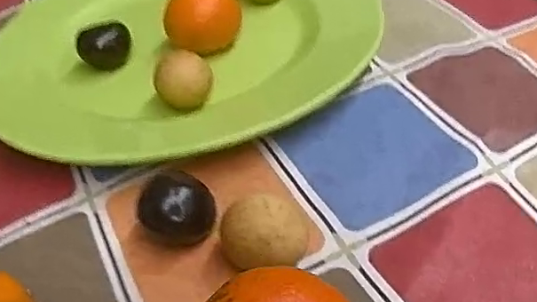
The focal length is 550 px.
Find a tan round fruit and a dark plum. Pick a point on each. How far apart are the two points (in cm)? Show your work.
Tan round fruit: pixel (263, 231), depth ≈ 17.3 cm
Dark plum: pixel (177, 206), depth ≈ 18.7 cm
Gap across the image ≈ 3.1 cm
Depth gap = 18.7 − 17.3 = 1.4 cm
Total distance = √(gap across the image² + depth gap²) = √(3.1² + 1.4²) = 3.4 cm
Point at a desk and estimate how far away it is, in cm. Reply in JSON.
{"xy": [487, 293], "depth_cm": 17.6}
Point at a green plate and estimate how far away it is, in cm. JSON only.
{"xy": [310, 71], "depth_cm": 24.0}
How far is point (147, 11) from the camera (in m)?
0.312
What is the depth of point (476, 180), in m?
0.210
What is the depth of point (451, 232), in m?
0.194
